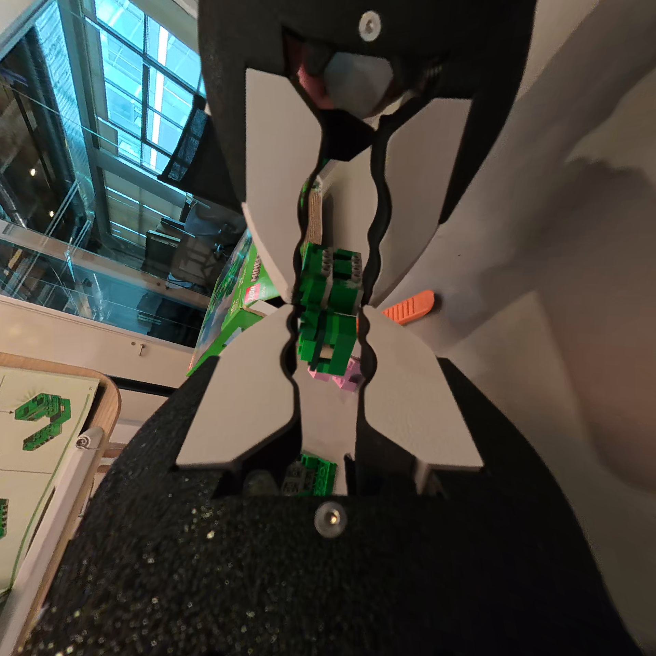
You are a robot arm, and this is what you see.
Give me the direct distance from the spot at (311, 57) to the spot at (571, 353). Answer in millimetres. ~143 millimeters
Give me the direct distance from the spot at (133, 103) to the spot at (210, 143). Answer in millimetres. ~4861 millimeters
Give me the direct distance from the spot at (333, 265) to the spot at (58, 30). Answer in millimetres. ~5137 millimeters
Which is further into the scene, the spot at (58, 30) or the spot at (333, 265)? the spot at (58, 30)
